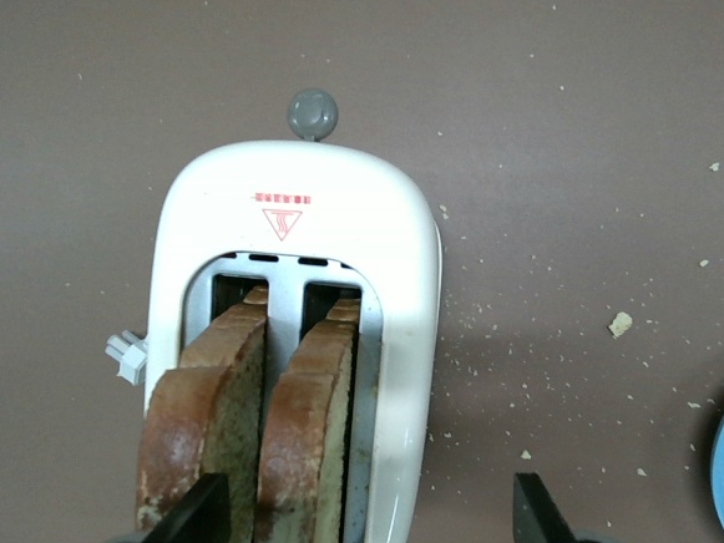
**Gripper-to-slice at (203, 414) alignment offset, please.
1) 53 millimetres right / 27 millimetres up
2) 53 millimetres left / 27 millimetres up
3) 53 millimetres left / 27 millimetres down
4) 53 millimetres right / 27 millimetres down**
2

